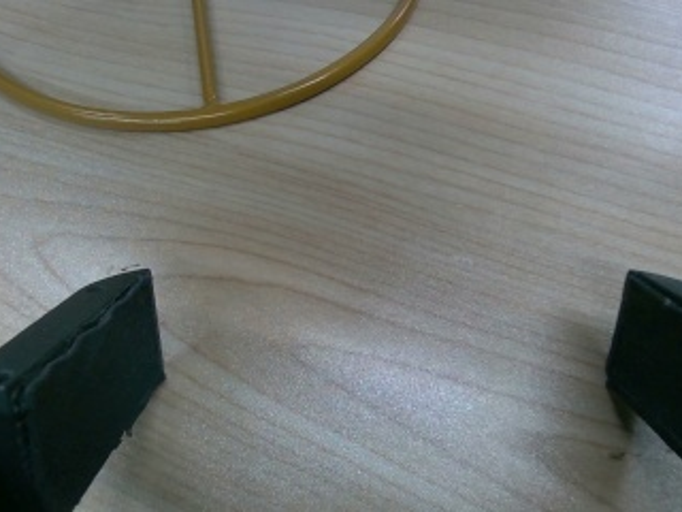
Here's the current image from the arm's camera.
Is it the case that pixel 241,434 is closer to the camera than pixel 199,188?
yes
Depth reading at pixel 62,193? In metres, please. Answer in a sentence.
It's about 0.116 meters away.
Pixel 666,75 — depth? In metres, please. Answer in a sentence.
Its depth is about 0.131 meters.
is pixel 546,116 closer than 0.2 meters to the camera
yes
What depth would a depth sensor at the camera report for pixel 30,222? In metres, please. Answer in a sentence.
It's roughly 0.112 meters from the lens.
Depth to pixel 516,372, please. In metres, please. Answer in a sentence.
It's about 0.094 meters away.
